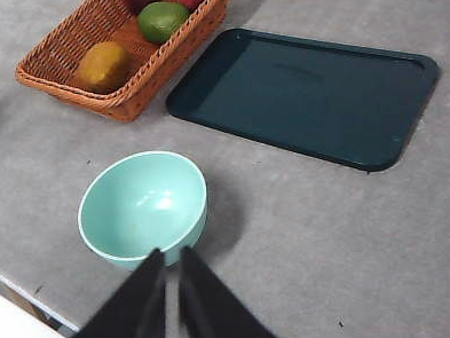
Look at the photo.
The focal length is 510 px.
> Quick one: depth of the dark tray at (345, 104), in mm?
~537 mm.
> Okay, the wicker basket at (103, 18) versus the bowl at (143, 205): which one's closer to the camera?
The bowl.
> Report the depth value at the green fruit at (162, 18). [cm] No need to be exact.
~65 cm.
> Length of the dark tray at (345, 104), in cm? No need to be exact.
~27 cm.
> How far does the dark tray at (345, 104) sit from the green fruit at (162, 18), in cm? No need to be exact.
~25 cm.
